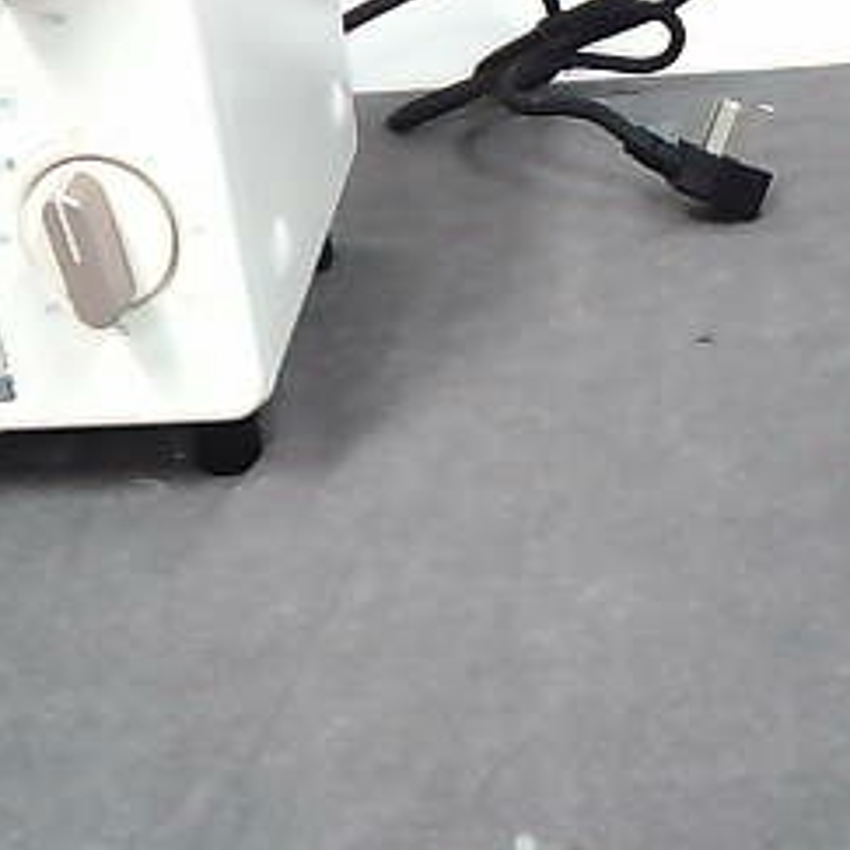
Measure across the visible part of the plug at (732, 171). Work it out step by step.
Actual span ≈ 3.3 cm
Endpoints: (701, 140), (765, 204)
Span in the image = √((765 - 701)² + (204 - 140)²) = 91 px
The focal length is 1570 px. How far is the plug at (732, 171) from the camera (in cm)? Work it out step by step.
Distance from the camera = focal length × actual span / span in the image = 1570 × 3.3 / 91 = 56.9 cm
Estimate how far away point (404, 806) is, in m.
0.32
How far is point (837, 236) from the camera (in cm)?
55.5
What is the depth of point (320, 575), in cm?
39.2
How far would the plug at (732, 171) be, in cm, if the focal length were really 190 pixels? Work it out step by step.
Distance from the camera = focal length × actual span / span in the image = 190 × 3.3 / 91 = 6.9 cm
